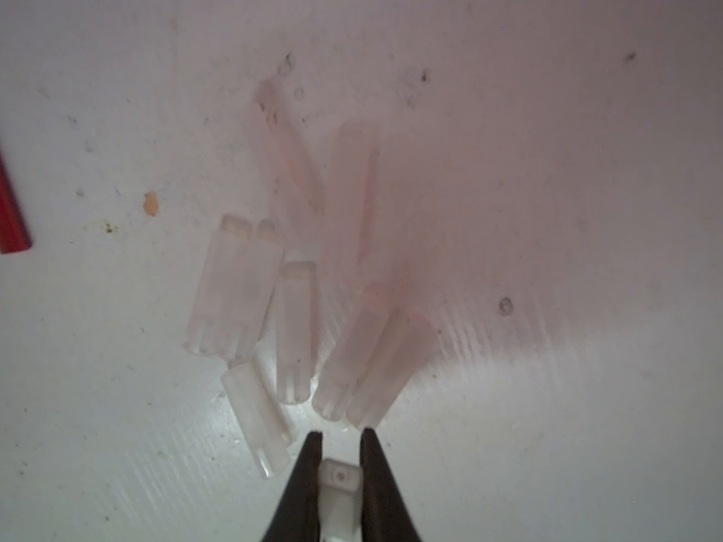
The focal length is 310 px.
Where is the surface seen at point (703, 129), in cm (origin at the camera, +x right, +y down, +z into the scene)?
(9.9, -3.8, 9.6)

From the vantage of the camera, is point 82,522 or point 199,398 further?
point 82,522

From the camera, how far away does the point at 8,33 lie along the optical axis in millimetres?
94

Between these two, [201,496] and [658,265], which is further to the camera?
[201,496]

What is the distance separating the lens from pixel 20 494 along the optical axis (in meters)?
0.142

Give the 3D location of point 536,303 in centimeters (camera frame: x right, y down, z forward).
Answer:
(6.0, 1.0, 11.0)

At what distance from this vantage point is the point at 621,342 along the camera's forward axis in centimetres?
11.2

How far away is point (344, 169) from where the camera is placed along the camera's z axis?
0.101 meters

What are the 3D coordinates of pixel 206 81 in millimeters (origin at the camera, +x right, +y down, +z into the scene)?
(-50, -57, 96)

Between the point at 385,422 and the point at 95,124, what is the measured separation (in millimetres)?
146

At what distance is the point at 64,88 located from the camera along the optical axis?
9.7 cm

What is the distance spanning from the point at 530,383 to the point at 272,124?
0.125 m

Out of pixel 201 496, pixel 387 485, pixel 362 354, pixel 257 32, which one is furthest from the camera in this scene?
pixel 201 496

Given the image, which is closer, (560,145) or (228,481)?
(560,145)

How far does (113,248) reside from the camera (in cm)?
11.0

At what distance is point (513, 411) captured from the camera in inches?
4.75

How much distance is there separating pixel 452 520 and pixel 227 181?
0.516ft

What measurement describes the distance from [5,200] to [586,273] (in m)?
0.206

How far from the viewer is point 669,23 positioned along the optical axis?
0.090m

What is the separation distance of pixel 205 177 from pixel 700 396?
18.8cm

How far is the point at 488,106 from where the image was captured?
9.6 centimetres

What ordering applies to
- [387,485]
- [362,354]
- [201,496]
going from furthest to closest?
[201,496] > [362,354] > [387,485]

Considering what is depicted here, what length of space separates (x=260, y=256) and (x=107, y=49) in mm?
78
